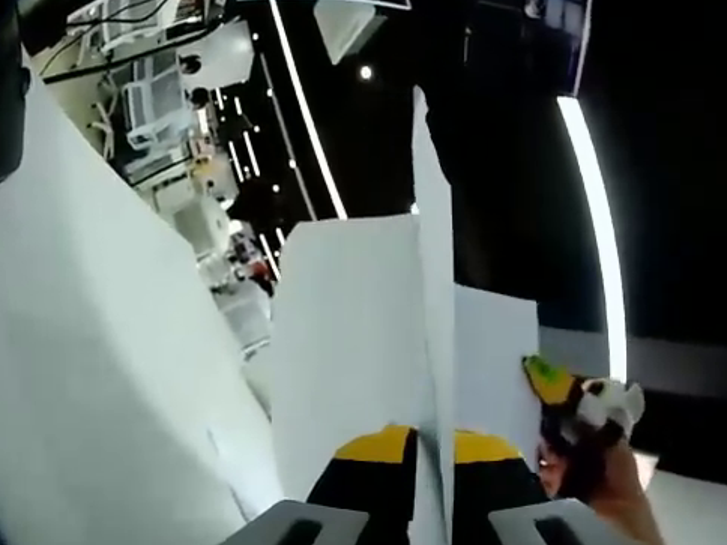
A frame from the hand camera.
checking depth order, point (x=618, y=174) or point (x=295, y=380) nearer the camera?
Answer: point (x=295, y=380)
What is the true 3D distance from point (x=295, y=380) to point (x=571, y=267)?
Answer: 244.9 cm
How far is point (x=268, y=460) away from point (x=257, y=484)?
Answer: 14.1 cm
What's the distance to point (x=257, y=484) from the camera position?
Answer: 25.0 cm
